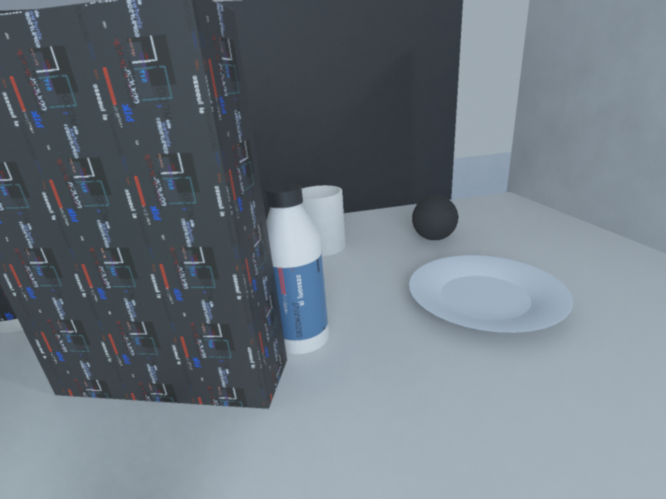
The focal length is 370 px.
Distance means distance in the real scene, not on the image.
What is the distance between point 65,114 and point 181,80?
7.6cm

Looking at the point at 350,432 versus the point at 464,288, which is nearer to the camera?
the point at 350,432

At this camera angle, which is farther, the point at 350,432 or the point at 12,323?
the point at 12,323

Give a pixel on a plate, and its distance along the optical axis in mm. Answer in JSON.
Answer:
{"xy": [490, 293], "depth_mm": 407}

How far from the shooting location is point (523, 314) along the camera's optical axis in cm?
36.7

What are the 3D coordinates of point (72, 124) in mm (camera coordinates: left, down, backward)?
(150, -72, -214)

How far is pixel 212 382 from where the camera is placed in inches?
11.17

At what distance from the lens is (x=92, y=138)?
216mm

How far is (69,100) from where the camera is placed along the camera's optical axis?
208 mm

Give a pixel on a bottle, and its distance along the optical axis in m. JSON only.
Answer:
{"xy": [297, 269], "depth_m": 0.310}

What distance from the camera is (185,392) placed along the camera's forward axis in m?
0.293

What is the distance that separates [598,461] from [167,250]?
30.0 centimetres

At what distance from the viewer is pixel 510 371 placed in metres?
0.306

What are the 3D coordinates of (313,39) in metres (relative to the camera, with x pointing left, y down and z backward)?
(0.044, -0.470, -0.834)

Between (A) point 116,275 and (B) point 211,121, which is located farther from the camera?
(A) point 116,275

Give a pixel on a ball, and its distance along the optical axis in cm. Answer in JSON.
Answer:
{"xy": [434, 218], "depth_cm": 52.1}

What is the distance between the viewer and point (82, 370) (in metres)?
0.299

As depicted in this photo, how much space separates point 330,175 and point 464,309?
645 mm

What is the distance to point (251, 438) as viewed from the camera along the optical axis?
26.4 centimetres

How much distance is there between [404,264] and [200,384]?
30.0cm
